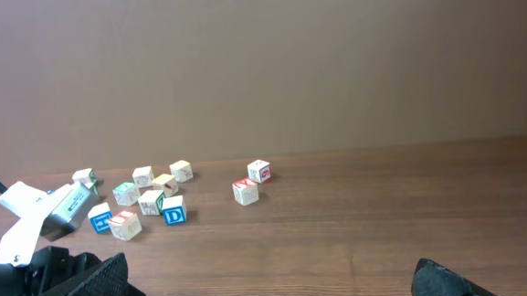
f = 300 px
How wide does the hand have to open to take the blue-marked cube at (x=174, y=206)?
It measures about 0.035 m.
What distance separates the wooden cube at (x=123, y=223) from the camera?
I'd estimate 0.414 m.
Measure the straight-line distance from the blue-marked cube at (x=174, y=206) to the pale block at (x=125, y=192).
0.122 m
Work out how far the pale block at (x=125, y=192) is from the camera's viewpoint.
Roughly 0.499 m.
